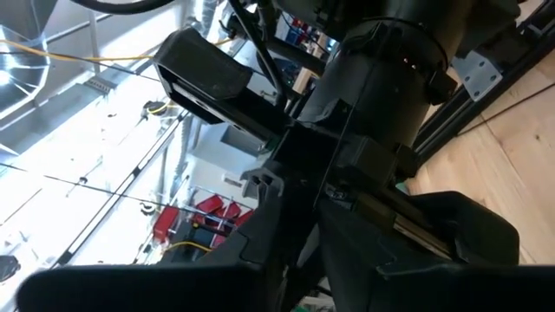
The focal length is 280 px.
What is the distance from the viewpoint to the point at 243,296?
3.6cm

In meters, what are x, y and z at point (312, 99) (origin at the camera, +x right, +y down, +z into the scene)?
(0.015, -0.028, 0.131)

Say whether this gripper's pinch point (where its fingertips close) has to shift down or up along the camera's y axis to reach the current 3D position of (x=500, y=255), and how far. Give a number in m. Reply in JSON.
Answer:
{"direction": "down", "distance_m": 0.023}

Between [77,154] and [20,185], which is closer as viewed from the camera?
[20,185]

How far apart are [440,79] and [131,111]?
4304 millimetres

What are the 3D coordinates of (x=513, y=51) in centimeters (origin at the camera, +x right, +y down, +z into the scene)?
(32.6, -15.0, 38.7)

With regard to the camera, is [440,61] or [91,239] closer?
[440,61]

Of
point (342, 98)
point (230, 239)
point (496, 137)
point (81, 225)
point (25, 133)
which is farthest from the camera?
point (81, 225)

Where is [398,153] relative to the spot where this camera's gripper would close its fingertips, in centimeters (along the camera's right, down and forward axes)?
(3.8, -2.1, 0.3)

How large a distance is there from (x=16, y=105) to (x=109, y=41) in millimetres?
1464

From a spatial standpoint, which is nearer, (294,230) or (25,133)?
(294,230)

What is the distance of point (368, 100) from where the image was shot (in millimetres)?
116

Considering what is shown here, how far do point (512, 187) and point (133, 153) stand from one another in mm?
4495

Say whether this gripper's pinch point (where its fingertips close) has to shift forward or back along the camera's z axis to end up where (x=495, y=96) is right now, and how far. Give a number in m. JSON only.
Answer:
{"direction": "forward", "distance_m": 0.314}

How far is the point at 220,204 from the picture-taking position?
13.520 ft

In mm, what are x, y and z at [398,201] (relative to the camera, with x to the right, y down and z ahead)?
(48, 17, 112)

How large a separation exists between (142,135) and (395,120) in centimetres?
474.0

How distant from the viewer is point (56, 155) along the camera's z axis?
9.484 feet

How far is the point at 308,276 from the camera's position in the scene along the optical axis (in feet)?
0.340

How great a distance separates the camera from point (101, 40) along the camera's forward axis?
300.4cm

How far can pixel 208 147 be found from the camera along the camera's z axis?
16.361 ft

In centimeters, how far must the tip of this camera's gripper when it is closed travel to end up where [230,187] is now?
486.1

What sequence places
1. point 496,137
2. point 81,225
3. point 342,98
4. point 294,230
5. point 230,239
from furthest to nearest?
point 81,225
point 496,137
point 342,98
point 294,230
point 230,239

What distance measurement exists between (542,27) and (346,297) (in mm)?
492

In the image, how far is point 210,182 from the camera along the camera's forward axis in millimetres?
4835

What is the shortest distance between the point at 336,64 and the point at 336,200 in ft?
0.223

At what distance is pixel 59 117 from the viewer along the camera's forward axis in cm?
272.2
